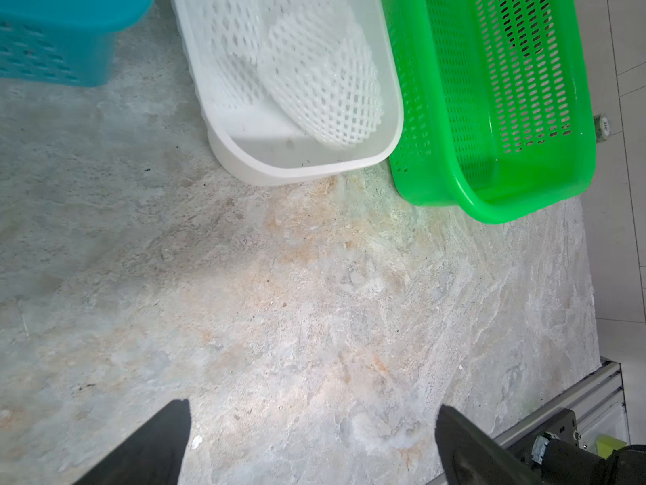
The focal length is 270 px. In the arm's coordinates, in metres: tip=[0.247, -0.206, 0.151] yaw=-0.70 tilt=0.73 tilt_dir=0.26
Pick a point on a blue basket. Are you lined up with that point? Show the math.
Blue basket: pixel (49, 41)
Where the gripper would land if lowered vertically: (238, 339)
Error right in the image ≈ -0.104 m
Error up in the image ≈ 0.147 m
Image right, in the arm's axes = (cos(yaw), sin(yaw)) = (cos(-0.70), sin(-0.70)) = (0.765, -0.644)
Image up, in the arm's axes = (-sin(yaw), cos(yaw)) = (0.644, 0.765)
Move = error right · image right + error up · image up = -0.104 · (0.765, -0.644) + 0.147 · (0.644, 0.765) = (0.015, 0.179) m
Target = tip + move = (0.247, -0.206) + (0.015, 0.179) = (0.262, -0.027) m
Length of the move = √(0.015² + 0.179²) = 0.180 m
Lined up (within 0.02 m)? 0.180 ≥ 0.02, so no
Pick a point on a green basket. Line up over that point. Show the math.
Green basket: pixel (495, 150)
Where the gripper would land if lowered vertically: (238, 339)
Error right in the image ≈ 0.347 m
Error up in the image ≈ 0.219 m
Image right, in the arm's axes = (cos(yaw), sin(yaw)) = (cos(-0.70), sin(-0.70)) = (0.765, -0.644)
Image up, in the arm's axes = (-sin(yaw), cos(yaw)) = (0.644, 0.765)
Move = error right · image right + error up · image up = 0.347 · (0.765, -0.644) + 0.219 · (0.644, 0.765) = (0.406, -0.056) m
Target = tip + move = (0.247, -0.206) + (0.406, -0.056) = (0.653, -0.262) m
Length of the move = √(0.406² + (-0.056)²) = 0.410 m
Already lined up (within 0.02 m)? 0.410 ≥ 0.02, so no
